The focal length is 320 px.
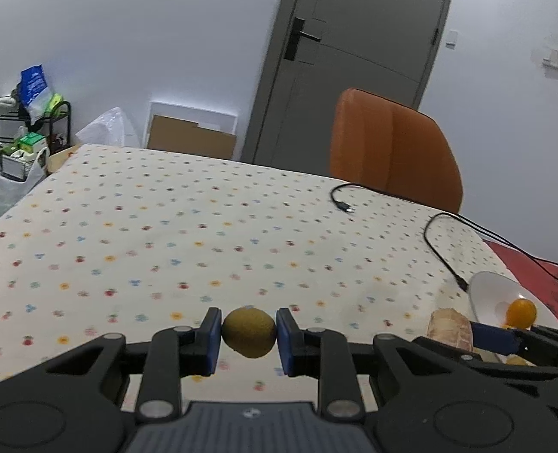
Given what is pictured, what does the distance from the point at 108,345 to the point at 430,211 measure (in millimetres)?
589

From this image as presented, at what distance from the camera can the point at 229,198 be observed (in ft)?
1.249

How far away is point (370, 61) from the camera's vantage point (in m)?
1.496

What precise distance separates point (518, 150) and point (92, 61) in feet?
6.562

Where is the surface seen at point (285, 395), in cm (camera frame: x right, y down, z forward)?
(0.6, 10.6, 18.2)

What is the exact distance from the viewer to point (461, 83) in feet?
4.190

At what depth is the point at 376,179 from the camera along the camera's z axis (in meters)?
0.691

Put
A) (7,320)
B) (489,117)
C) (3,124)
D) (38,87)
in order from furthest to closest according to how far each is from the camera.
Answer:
(3,124) > (38,87) > (489,117) > (7,320)

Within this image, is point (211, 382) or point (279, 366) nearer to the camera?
point (211, 382)

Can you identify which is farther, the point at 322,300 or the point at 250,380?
the point at 322,300

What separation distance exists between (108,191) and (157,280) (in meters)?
0.155

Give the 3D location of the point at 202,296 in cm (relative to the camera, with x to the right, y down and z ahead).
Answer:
(-5.8, 5.4, 23.6)

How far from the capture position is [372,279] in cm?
31.7

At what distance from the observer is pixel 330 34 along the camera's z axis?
1.409 metres

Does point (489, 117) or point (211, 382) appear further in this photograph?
point (489, 117)

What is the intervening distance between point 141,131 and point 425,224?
1526 millimetres

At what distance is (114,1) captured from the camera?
3.819ft

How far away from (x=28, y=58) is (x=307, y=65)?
5.155 ft

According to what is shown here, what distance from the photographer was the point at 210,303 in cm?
23.2

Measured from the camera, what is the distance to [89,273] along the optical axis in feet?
0.712

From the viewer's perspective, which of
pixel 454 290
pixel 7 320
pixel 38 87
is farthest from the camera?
pixel 38 87

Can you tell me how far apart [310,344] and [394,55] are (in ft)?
5.901

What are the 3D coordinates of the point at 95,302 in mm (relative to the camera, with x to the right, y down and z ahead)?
(-130, 54, 196)
